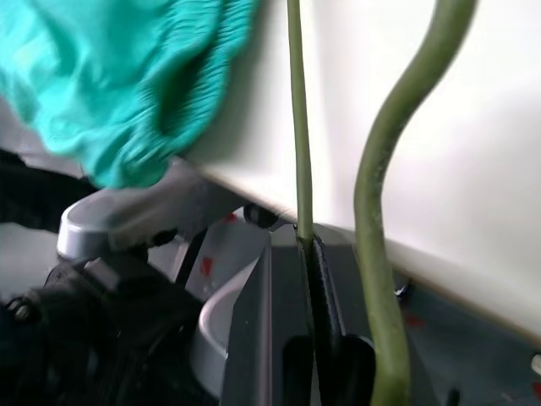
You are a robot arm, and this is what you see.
**Quick one: how much further out is point 131,252 than point 78,112?
Options: 386 mm | 213 mm**
213 mm

**What is the depth value of point 95,370?
Options: 122 mm | 239 mm**
239 mm

**From where this photo was taken, how far away is point 188,194?
Options: 205 mm | 926 mm | 435 mm | 1968 mm**
435 mm

**If I'm looking through this camera, how far away is point 368,137?
Options: 252 mm | 61 mm | 124 mm | 511 mm**
61 mm

**Find the depth of point 448,185.
Options: 24 mm | 47 mm | 94 mm**
94 mm

**At what distance from the camera does point 143,174 appear?
Options: 141 mm | 418 mm | 721 mm | 243 mm**
141 mm

**Give the 3D distance separating point 448,185 and point 188,194.
Options: 817 mm | 374 mm**
374 mm

**From point 131,252, how far is point 95,370?
Options: 404 mm | 84 mm | 239 mm | 142 mm**
142 mm

